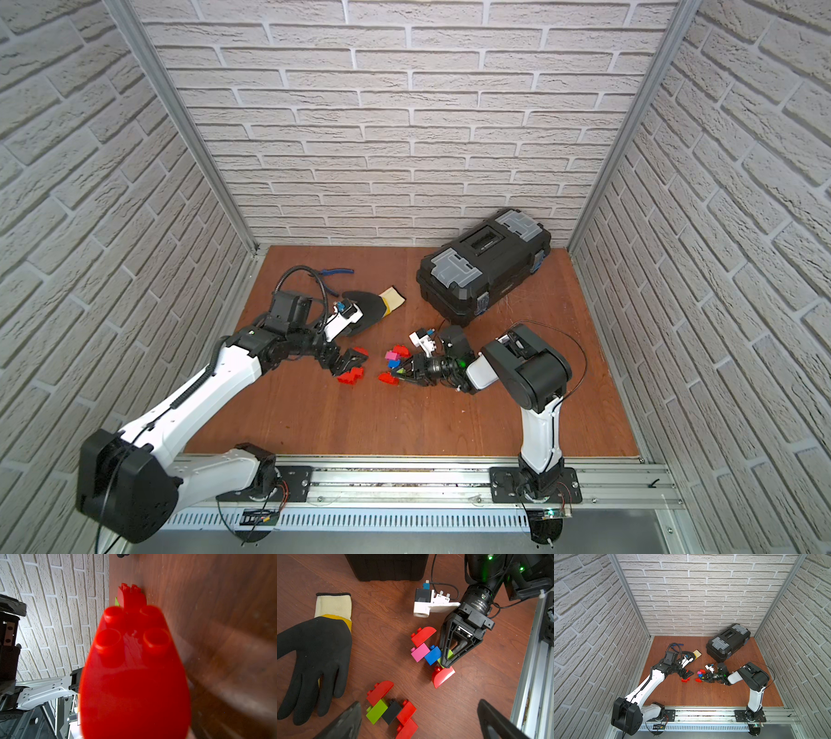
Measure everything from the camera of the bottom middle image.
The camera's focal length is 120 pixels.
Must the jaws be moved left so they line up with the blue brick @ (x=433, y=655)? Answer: no
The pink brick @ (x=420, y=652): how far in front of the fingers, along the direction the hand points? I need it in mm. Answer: 122
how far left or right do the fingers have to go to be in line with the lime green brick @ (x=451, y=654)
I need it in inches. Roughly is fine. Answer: right by 2
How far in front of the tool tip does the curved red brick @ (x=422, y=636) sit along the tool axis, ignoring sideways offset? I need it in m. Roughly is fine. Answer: 0.14
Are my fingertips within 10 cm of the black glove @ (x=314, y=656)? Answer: no
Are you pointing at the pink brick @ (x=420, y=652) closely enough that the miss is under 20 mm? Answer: no
